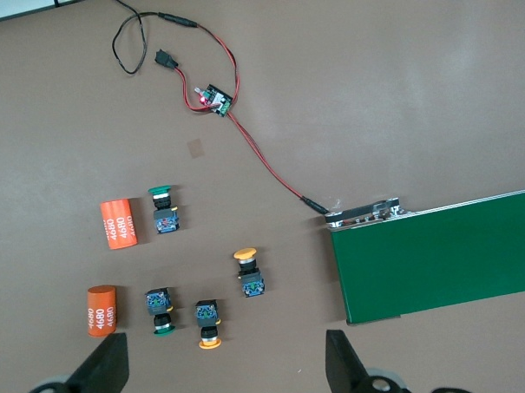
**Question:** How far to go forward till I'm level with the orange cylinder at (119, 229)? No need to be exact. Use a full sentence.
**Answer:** The gripper's remaining advance to be level with the orange cylinder at (119, 229) is 40 centimeters.

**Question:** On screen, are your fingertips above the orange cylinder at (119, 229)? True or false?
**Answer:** False.

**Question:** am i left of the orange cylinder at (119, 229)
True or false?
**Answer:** false

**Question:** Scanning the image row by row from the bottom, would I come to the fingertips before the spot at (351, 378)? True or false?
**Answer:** False.

